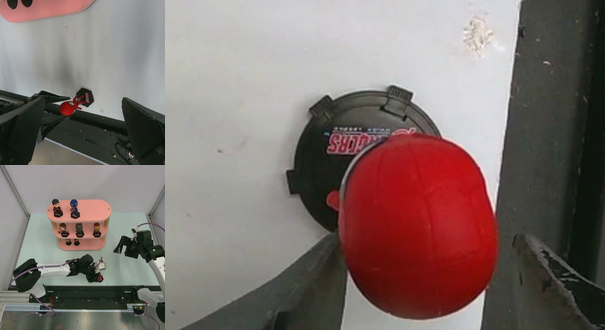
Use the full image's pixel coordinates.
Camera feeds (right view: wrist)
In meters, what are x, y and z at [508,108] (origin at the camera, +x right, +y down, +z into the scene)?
(0.049, -0.022, 0.213)

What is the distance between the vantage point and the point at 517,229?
21.1 cm

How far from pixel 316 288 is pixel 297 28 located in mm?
115

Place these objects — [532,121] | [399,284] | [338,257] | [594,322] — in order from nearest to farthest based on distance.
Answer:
[594,322], [399,284], [338,257], [532,121]

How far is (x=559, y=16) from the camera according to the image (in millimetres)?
218

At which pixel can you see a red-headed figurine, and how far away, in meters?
[418, 224], 0.107 meters

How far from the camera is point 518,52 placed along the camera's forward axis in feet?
0.71

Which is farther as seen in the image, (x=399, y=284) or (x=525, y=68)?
(x=525, y=68)

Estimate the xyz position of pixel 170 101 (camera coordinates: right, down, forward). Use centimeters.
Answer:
(-7.2, -2.1, 19.3)

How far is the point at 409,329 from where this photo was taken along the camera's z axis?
0.658ft

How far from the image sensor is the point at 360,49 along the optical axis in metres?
0.20

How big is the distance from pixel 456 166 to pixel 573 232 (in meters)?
0.12

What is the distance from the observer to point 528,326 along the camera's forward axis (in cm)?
11.6

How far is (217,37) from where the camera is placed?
7.66 inches

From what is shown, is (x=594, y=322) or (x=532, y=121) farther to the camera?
(x=532, y=121)

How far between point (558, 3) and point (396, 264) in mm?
154

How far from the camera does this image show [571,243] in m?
0.21

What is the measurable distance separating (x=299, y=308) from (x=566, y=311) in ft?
0.15
